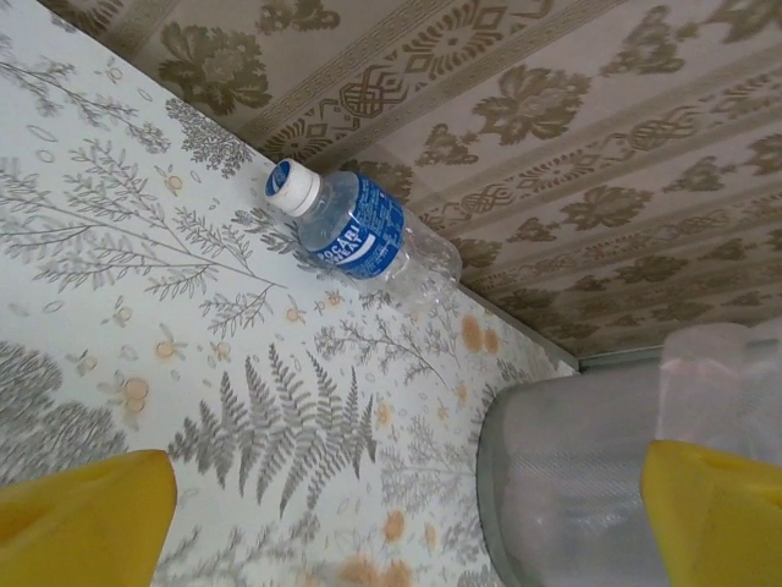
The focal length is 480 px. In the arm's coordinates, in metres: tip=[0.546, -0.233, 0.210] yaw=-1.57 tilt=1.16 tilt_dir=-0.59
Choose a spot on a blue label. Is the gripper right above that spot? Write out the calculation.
Blue label: at (361, 232)
Where the gripper would land: (61, 487)
Gap right in the image ≈ 0.112 m
Gap up in the image ≈ 0.152 m
Image right, in the arm's axes = (cos(yaw), sin(yaw)) = (cos(-1.57), sin(-1.57)) = (0.001, -1.000)
Image up, in the arm's axes = (-sin(yaw), cos(yaw)) = (1.000, 0.001)
Move = gap right × image right + gap up × image up = 0.112 × (0.001, -1.000) + 0.152 × (1.000, 0.001) = (0.152, -0.112) m
Target = tip + move = (0.546, -0.233) + (0.152, -0.112) = (0.698, -0.345) m
Length of the move = √(0.152² + (-0.112)²) = 0.189 m
Lined up (within 0.02 m)? 0.189 ≥ 0.02, so no
